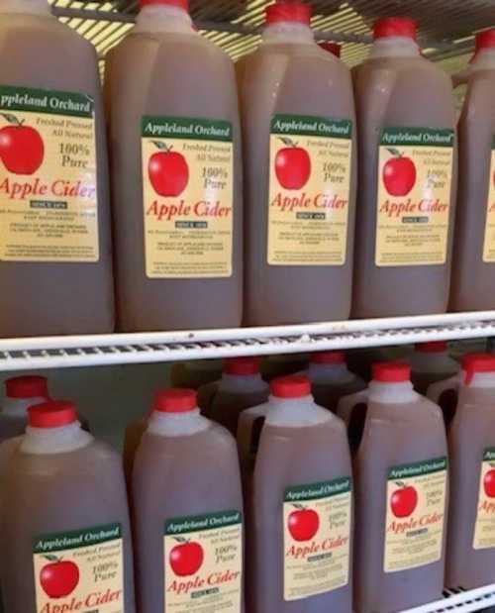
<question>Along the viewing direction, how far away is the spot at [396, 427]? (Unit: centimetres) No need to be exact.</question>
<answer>98 cm</answer>
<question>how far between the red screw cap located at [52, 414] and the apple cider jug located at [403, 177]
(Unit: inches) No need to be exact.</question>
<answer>14 in</answer>
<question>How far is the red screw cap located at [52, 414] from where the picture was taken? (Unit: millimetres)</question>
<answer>864 mm</answer>
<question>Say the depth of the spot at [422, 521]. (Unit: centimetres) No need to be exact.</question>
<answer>101 cm</answer>
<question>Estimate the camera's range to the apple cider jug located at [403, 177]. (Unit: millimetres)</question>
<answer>943 mm</answer>
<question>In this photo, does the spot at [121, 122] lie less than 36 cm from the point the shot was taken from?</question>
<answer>no</answer>
